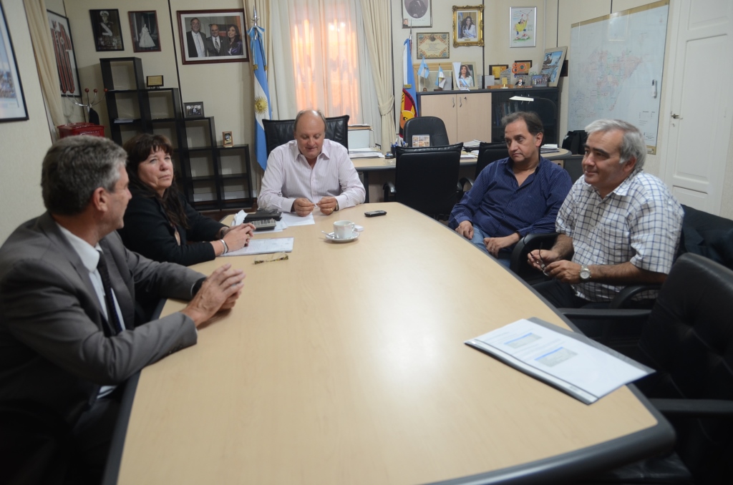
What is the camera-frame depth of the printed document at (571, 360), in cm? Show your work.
Edge pixels: (466, 342), (653, 372)
Physical span across the line of sight: about 39.4 cm
Span in pixels = sqrt((653 - 466)^2 + (372 - 342)^2) = 189 px
Focal length: about 510 px
Depth = focal length * physical span / span in pixels = 510 * 39.4 / 189 = 106.3 cm
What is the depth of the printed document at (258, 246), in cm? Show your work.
Edge pixels: (223, 254), (292, 249)
Physical span across the line of sight: about 27.2 cm
Span in pixels = sqrt((292 - 223)^2 + (254 - 249)^2) = 69 px
Depth = focal length * physical span / span in pixels = 510 * 27.2 / 69 = 201.0 cm
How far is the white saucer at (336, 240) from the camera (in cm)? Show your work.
Edge pixels: (321, 232), (359, 232)
Physical span across the line of sight: about 15.6 cm
Span in pixels = 359 - 321 = 38 px
Depth = focal length * physical span / span in pixels = 510 * 15.6 / 38 = 209.4 cm
